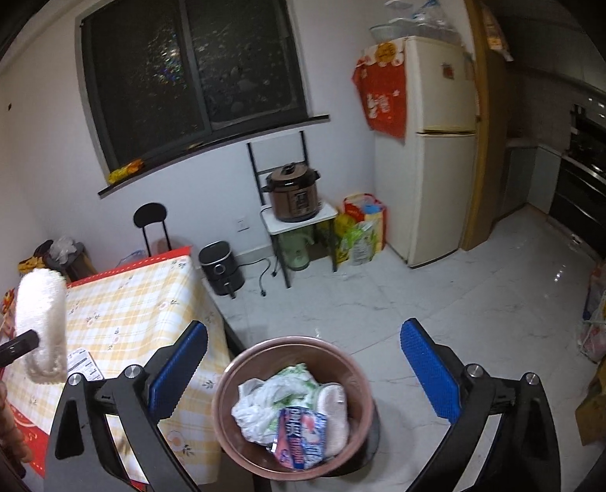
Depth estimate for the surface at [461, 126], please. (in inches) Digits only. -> 37.9
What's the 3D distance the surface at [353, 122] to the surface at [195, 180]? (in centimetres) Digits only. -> 109.3
